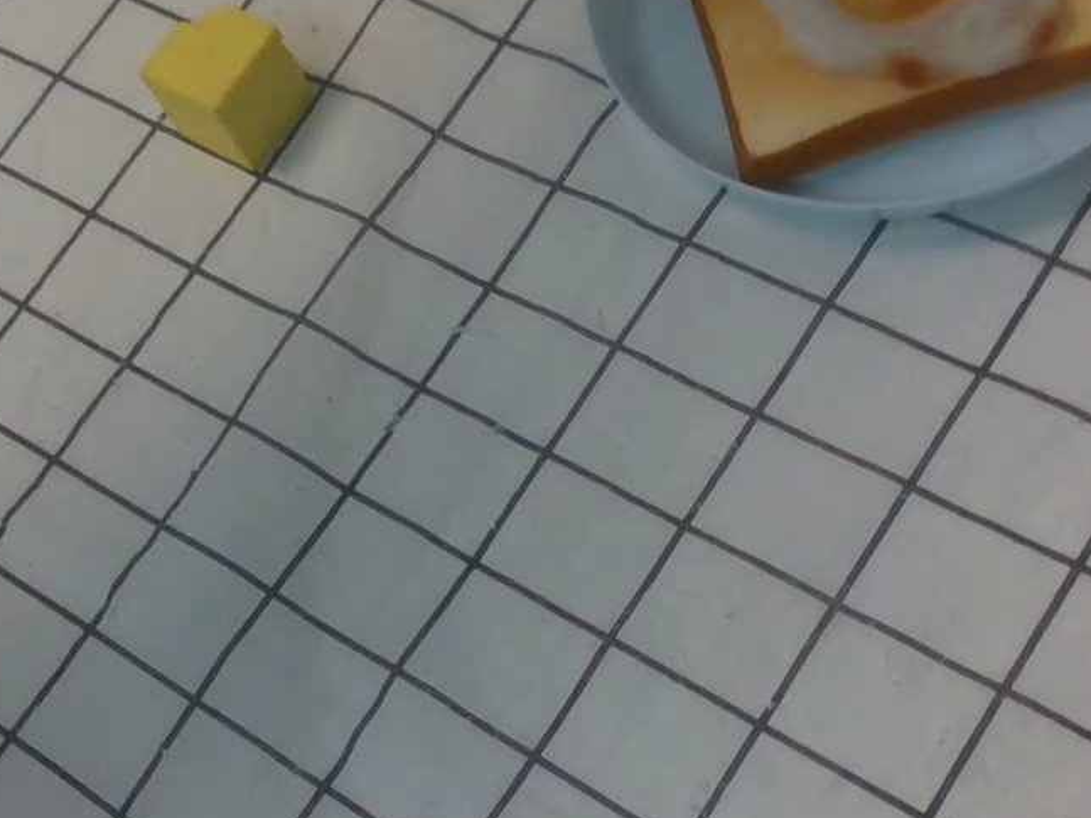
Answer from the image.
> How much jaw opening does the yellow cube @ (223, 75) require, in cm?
roughly 5 cm
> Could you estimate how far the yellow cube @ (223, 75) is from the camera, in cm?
roughly 49 cm
